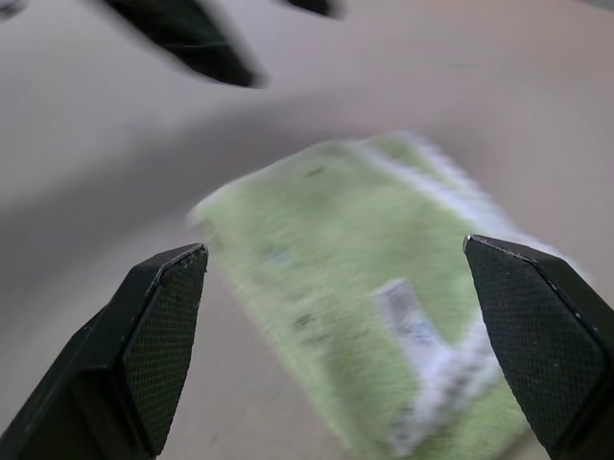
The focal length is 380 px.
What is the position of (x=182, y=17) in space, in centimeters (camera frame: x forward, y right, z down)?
(12.8, -4.1, -7.3)

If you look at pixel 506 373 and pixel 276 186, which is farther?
pixel 276 186

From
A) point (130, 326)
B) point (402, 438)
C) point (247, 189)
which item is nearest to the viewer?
point (130, 326)

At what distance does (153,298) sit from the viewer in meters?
0.067

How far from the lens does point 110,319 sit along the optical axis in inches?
2.49

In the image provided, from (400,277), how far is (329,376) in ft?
0.185

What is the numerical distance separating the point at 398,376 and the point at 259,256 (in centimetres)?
7.8

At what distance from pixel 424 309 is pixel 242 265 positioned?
0.083 meters

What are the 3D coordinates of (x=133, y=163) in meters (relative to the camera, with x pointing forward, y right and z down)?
(0.211, -0.094, -0.037)

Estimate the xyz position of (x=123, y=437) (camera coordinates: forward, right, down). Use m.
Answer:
(0.061, -0.029, 0.034)

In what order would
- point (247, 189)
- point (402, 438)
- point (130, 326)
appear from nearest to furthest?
point (130, 326)
point (402, 438)
point (247, 189)

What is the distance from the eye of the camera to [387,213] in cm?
19.4

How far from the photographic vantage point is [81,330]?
2.44 inches

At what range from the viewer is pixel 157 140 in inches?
8.78

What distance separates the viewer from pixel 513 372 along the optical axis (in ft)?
0.260

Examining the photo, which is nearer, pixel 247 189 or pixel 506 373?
pixel 506 373

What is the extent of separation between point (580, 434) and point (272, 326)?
0.372 feet

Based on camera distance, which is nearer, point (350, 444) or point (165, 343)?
point (165, 343)

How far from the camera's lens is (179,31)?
0.129 metres

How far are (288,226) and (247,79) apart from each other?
0.069 meters

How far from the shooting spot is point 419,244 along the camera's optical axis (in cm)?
18.3

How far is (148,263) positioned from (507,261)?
78mm

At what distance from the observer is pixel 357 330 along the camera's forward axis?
0.498 feet
